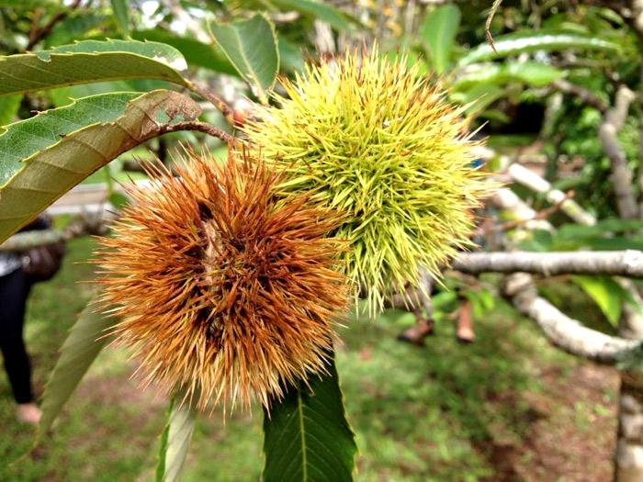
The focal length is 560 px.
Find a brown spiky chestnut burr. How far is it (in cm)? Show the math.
Pixel: (223, 282)
Opposite edges: (148, 166), (297, 377)
Size in the image = √((297 − 148)² + (377 − 166)²) = 258 px
Real size ≈ 7.0 cm
Depth = focal length × real size ÷ size in the image = 560 × 7.0 ÷ 258 = 15.2 cm
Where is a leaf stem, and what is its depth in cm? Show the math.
Pixel: (200, 128)
Opposite edges: (162, 128), (236, 139)
Size in the image = √((236 − 162)² + (139 − 128)²) = 75 px
Real size ≈ 2.2 cm
Depth = focal length × real size ÷ size in the image = 560 × 2.2 ÷ 75 = 16.4 cm
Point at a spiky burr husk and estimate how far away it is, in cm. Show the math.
Pixel: (377, 164)
Opposite edges: (307, 65), (446, 262)
Size in the image = √((446 − 307)² + (262 − 65)²) = 241 px
Real size ≈ 6.9 cm
Depth = focal length × real size ÷ size in the image = 560 × 6.9 ÷ 241 = 16.0 cm
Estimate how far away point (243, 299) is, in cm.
14.9
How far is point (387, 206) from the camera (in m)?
0.16
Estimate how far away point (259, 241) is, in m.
0.15
